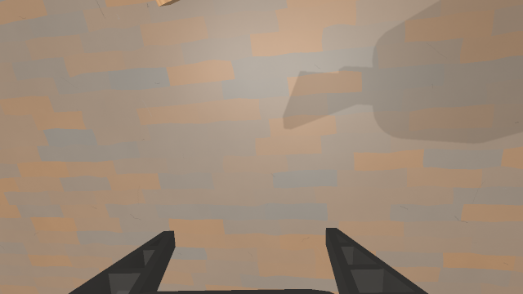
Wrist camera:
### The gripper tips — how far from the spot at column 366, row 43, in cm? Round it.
14 cm

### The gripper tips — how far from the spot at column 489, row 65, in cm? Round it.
17 cm

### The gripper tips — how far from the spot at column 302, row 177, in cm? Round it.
11 cm

